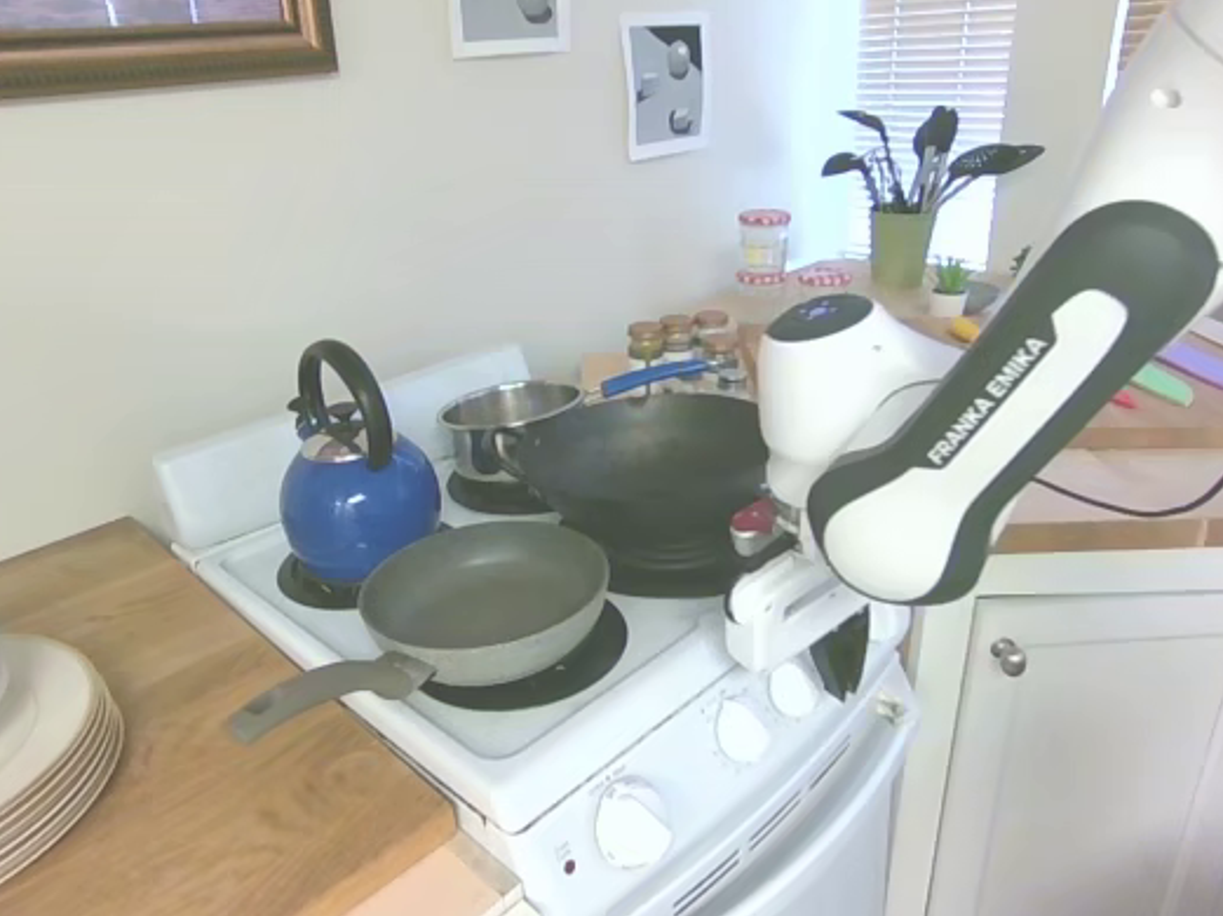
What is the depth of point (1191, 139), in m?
0.372
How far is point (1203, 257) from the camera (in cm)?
37.0
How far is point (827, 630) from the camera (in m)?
0.703
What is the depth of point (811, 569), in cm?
65.5
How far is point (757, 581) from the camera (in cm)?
64.8
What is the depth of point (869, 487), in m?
0.490
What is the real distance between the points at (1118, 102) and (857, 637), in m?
0.448
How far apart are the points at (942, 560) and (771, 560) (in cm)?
17.7
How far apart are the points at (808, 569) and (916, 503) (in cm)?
18.9
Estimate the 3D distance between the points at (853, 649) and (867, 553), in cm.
26.6
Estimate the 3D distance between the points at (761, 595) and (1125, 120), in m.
0.361
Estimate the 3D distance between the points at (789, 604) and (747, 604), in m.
0.037
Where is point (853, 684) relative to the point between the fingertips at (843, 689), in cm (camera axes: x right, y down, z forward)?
0.3, -0.8, -1.4
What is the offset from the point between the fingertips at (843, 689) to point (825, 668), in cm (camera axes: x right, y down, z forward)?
-2.2, -2.2, -1.9
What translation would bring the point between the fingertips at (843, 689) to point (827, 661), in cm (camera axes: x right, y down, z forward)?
-2.4, -3.1, -3.1
